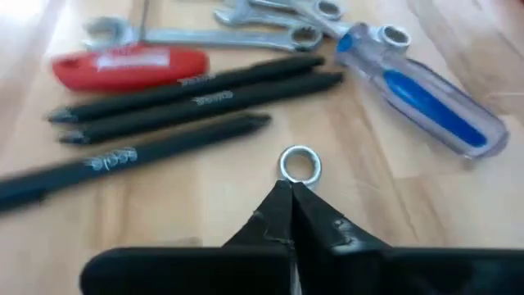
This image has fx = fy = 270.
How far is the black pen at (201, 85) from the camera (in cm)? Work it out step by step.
True span ~ 14.5 cm
Edge pixels: (48, 120), (323, 59)
Span in pixels = sqrt((323 - 48)**2 + (120 - 59)**2) = 282 px
Distance from the camera = focal length * true span / span in pixels = 270 * 14.5 / 282 = 13.9 cm
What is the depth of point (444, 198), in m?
0.13
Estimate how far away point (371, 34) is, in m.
0.16
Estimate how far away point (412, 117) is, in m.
0.14
